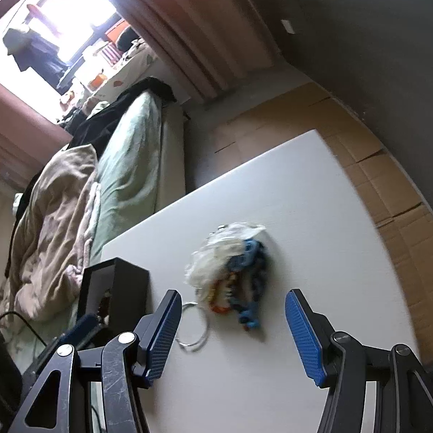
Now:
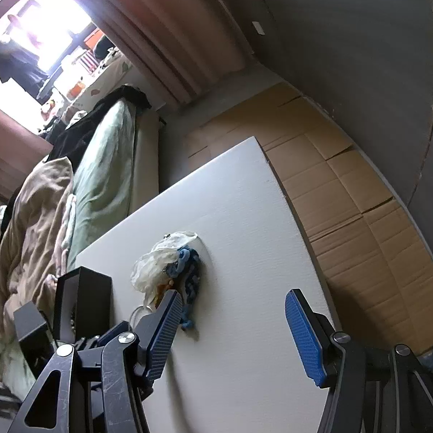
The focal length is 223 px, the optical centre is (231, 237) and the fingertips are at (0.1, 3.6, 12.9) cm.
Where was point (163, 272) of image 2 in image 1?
[224, 265]
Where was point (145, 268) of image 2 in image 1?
[202, 261]
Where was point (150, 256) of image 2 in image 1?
[210, 247]
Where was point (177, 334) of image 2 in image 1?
[235, 334]
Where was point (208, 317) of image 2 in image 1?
[276, 316]
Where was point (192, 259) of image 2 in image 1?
[259, 252]
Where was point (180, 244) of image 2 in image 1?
[244, 235]
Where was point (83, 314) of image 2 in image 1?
[117, 308]
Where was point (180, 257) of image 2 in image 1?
[246, 250]
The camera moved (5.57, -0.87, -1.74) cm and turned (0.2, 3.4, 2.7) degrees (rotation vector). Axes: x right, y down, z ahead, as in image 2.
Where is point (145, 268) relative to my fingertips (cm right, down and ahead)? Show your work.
Match in image 1: (202, 261)
Lens distortion: too large to triangulate
Depth by eye ≈ 23.1 cm
Right of the camera ≈ -9.5 cm
Down from the camera ≈ 3.4 cm
Offset = (right, down, depth) − fingertips = (-9.5, 3.4, 23.1) − (0.1, 3.6, 12.9) = (-9.6, -0.2, 10.2) cm
Between the fingers? no
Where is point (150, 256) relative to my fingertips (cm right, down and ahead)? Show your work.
Match in image 1: (210, 247)
Lens distortion: too large to triangulate
Depth by eye ≈ 22.9 cm
Right of the camera ≈ -8.8 cm
Down from the camera ≈ 2.0 cm
Offset = (right, down, depth) − fingertips = (-8.8, 2.0, 22.9) − (0.1, 3.6, 12.9) = (-8.9, -1.6, 10.0) cm
Between the fingers? no
